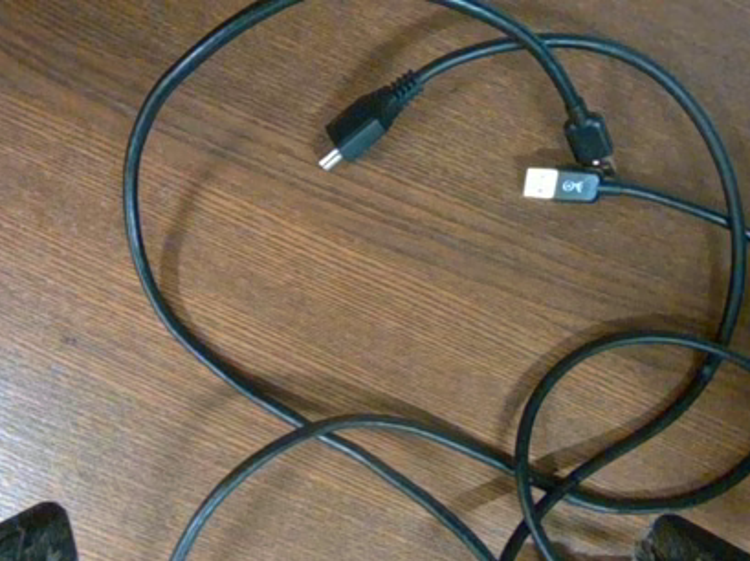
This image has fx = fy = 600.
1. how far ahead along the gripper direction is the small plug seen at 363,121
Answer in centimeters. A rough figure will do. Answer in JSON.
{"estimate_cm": 18}
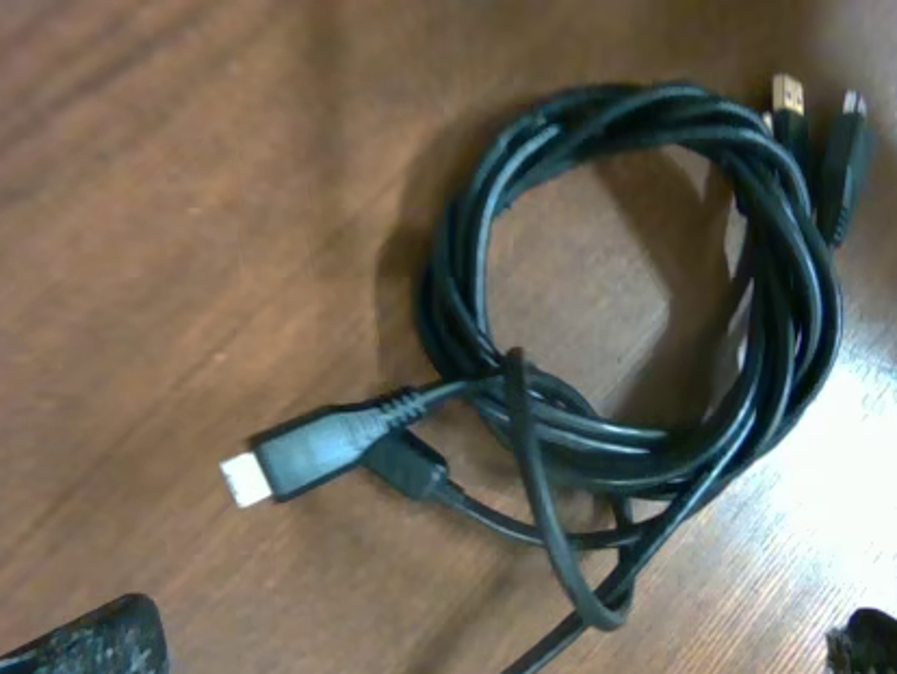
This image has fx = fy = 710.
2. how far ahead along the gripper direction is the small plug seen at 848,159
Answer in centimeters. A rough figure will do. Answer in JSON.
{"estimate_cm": 17}
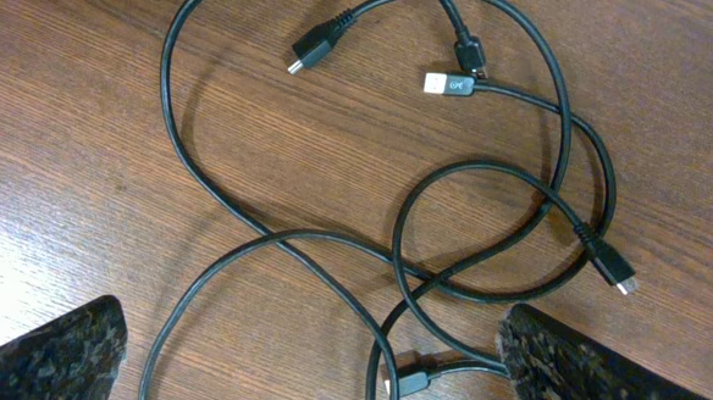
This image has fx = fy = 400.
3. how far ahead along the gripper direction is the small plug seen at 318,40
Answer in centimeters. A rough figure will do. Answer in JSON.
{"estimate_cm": 18}
